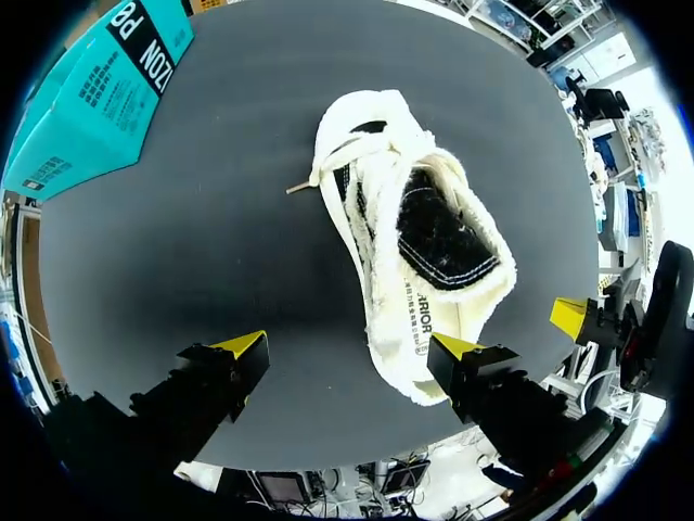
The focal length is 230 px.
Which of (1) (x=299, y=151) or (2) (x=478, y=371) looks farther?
(1) (x=299, y=151)

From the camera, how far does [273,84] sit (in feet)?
0.59

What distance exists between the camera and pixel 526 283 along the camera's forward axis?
0.23 metres

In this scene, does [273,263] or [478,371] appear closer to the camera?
[478,371]

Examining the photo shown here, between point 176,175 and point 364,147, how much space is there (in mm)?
179

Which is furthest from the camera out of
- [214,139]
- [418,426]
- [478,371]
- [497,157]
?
[497,157]

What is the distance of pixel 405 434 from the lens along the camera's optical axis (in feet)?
0.64

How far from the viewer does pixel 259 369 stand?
0.09 meters

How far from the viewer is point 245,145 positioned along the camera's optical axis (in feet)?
0.57

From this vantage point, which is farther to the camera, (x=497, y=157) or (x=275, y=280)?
(x=497, y=157)

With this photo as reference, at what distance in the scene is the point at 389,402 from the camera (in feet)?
0.63

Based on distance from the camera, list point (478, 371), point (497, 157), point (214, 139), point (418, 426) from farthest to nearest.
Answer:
point (497, 157), point (418, 426), point (214, 139), point (478, 371)

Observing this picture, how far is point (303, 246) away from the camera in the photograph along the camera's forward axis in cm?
18.2

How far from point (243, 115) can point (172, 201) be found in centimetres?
10.5

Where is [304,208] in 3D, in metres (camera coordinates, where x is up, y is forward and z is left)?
(0.038, 0.183, 0.037)

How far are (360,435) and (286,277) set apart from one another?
0.18 metres

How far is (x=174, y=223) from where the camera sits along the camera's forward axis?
0.531 feet

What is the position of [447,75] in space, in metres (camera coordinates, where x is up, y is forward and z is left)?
(0.243, 0.216, -0.132)

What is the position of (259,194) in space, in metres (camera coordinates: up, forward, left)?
(0.051, 0.177, 0.075)

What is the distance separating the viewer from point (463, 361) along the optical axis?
72 mm

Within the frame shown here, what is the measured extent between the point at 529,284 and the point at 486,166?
0.527ft

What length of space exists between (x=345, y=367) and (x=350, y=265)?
3.58 inches

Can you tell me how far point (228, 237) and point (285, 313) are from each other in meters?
0.08
